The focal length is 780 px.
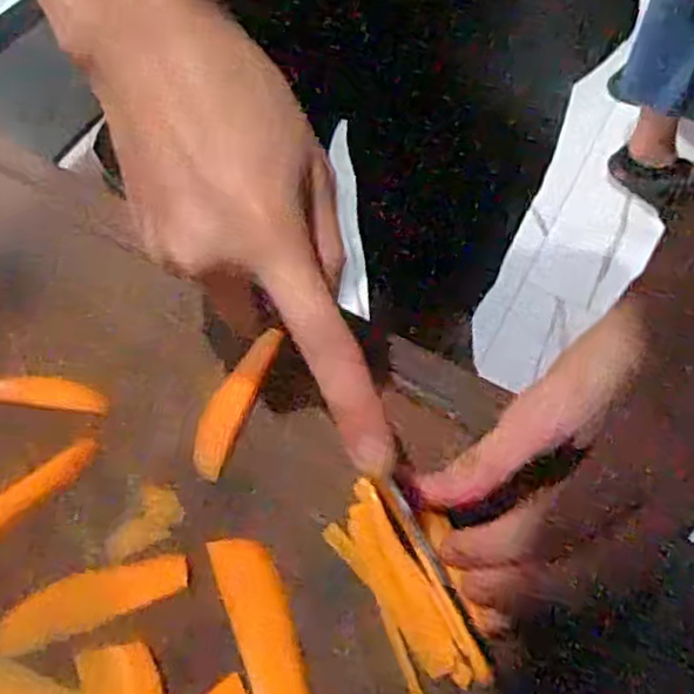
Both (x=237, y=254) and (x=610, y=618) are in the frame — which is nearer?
(x=237, y=254)

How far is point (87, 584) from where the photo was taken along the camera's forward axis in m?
0.315

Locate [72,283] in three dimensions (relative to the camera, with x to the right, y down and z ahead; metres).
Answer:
(-0.137, -0.032, 0.384)

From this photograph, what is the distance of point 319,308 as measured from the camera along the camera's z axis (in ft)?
0.893

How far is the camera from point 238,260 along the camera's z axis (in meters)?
0.271

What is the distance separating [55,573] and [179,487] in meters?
0.059

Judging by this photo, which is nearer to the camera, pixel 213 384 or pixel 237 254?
pixel 237 254

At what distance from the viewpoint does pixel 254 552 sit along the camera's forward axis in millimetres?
320

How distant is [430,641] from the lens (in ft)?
1.007

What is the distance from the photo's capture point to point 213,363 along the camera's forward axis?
1.183 feet

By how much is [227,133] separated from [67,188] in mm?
185

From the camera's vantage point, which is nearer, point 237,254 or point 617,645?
point 237,254

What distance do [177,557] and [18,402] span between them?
105mm

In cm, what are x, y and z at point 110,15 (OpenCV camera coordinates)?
(-8.2, -11.5, 26.4)

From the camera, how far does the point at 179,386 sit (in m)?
0.357

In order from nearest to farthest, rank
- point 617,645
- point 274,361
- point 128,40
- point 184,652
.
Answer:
point 128,40
point 184,652
point 274,361
point 617,645

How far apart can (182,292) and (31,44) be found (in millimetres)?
295

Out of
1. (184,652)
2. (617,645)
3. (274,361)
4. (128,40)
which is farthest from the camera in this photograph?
(617,645)

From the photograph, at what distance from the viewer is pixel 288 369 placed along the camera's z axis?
351 mm

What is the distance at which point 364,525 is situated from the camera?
32.6 centimetres

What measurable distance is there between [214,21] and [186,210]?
0.069 meters

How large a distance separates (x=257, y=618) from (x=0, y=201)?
0.838ft

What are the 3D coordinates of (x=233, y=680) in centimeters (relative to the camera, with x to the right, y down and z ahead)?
(-4.2, 12.1, 29.3)
